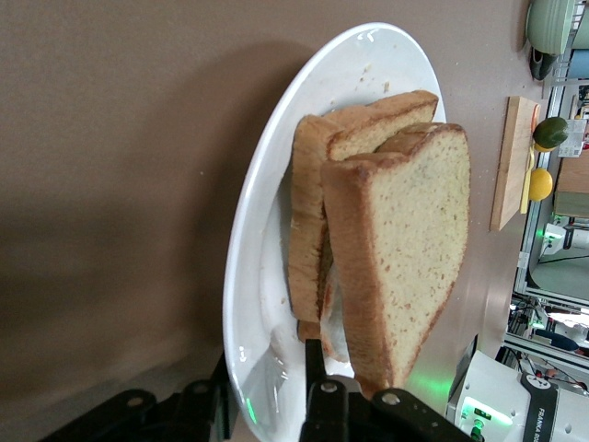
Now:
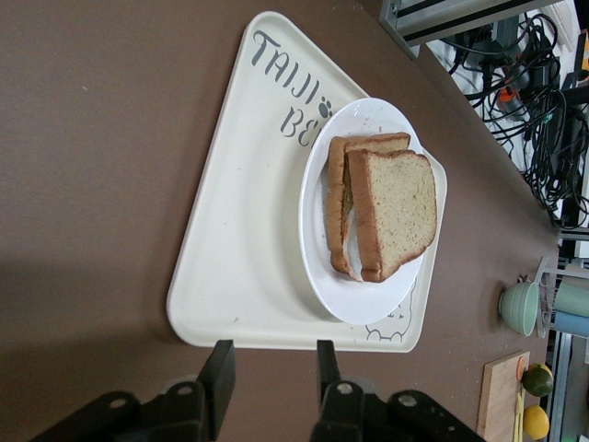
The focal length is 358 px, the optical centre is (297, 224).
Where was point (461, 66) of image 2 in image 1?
out of view
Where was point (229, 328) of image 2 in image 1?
out of view
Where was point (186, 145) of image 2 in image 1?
out of view
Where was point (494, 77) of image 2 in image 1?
out of view
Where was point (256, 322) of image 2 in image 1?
out of view
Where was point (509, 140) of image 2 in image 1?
out of view
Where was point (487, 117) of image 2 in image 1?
out of view
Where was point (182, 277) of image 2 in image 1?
out of view
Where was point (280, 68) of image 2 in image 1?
out of view
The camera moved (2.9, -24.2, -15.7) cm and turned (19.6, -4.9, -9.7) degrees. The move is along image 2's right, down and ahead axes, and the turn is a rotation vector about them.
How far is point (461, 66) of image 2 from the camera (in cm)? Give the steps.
In image 1: out of view, so can't triangulate
Estimated depth ≈ 56.9 cm
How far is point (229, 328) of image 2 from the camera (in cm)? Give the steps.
In image 1: out of view, so can't triangulate
Estimated depth ≈ 27.7 cm
